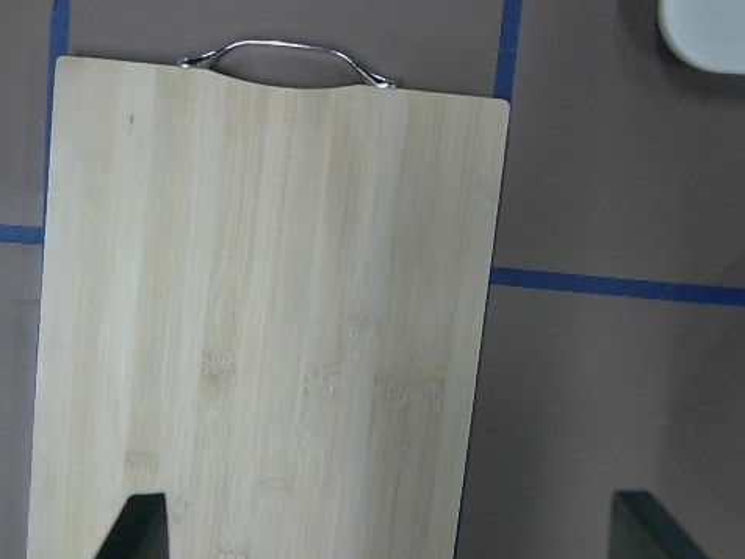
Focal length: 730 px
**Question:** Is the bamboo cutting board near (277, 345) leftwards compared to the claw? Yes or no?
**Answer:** yes

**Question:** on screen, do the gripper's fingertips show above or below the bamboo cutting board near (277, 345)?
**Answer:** In the photo, the gripper's fingertips are below the bamboo cutting board near (277, 345).

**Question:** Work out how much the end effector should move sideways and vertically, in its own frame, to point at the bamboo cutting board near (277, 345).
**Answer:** Go 41 mm to the left and 21 mm down.

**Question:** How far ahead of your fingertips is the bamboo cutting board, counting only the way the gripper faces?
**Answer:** That'd be 238 mm.

